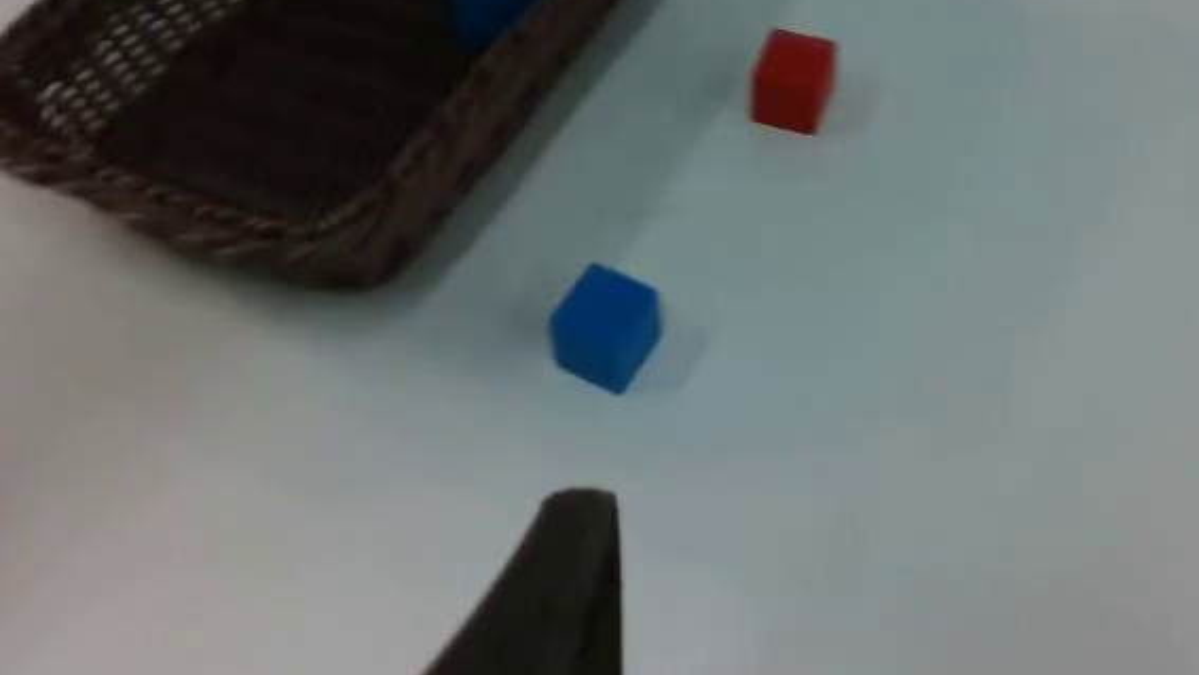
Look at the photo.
Before I do anything, I need to know how wide the small blue block @ column 603, row 326 is. Reply in plain English. It's about 3.6 centimetres across.
Before I do anything, I need to know how wide the small red block @ column 796, row 68 is. Reply in plain English. It's about 3.3 centimetres across.
Tell which is farther away: the small blue block @ column 603, row 326 or the small red block @ column 796, row 68. Reply in plain English. The small red block is deeper.
What is the distance between the camera and the basket @ column 250, row 83? Reply in plain English. Estimated at 55.0 centimetres.
